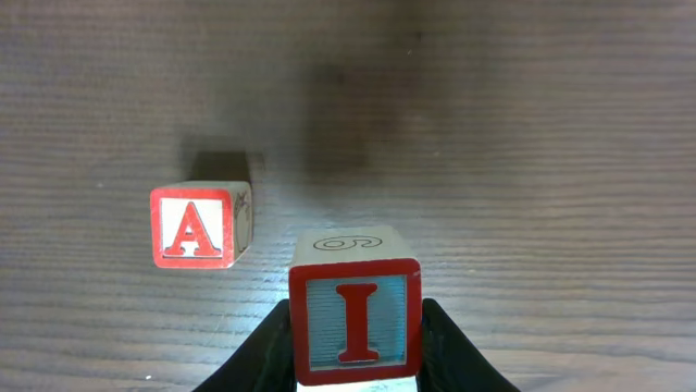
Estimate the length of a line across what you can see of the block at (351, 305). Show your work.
True size ≈ 2.9 cm
Edges: (290, 309), (420, 301)
Apparent size = √((420 - 290)² + (309 - 301)²) = 130 px
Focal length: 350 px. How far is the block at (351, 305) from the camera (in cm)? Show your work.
Distance from the camera = focal length · true size / apparent size = 350 · 2.9 / 130 = 7.8 cm
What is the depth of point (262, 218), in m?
0.159
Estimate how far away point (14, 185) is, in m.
0.153
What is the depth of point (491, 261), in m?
0.166
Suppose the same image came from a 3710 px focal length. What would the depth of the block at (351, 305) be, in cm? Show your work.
Distance from the camera = focal length · true size / apparent size = 3710 · 2.9 / 130 = 82.8 cm
